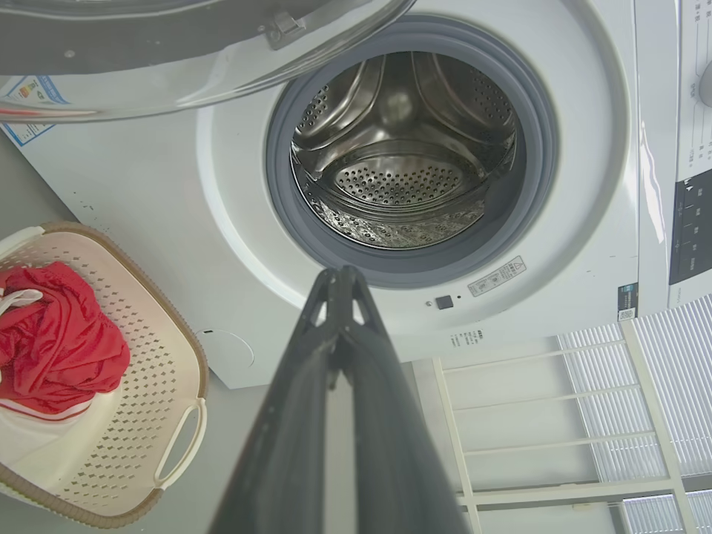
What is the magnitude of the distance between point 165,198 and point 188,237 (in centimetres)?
6.3

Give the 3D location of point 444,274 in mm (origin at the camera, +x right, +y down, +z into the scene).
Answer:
(125, 10, 526)

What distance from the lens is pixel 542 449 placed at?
1737 millimetres

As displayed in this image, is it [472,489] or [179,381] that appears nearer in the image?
[179,381]

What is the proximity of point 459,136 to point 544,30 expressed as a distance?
0.439 metres

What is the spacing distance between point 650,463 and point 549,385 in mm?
479

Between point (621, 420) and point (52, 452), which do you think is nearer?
point (52, 452)

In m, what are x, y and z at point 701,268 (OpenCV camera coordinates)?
(0.452, 0.003, 0.472)

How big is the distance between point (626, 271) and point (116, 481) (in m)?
0.682

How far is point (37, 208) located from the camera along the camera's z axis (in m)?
0.486

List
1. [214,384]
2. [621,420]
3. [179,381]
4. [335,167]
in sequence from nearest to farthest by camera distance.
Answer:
1. [179,381]
2. [214,384]
3. [335,167]
4. [621,420]

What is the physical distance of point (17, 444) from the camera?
0.390 m

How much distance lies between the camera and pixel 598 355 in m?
1.693

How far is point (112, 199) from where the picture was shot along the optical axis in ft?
1.591

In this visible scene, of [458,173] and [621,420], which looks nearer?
[458,173]

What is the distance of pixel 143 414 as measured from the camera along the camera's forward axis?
0.499 m

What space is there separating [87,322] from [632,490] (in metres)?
2.107

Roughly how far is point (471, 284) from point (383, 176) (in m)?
0.407

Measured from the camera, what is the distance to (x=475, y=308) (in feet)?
1.808

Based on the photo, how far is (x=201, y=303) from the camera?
0.587 meters

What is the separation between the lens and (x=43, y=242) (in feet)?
1.232

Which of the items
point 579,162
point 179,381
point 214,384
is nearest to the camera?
point 579,162

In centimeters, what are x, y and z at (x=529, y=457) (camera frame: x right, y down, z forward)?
(82.1, 90.7, 174.6)
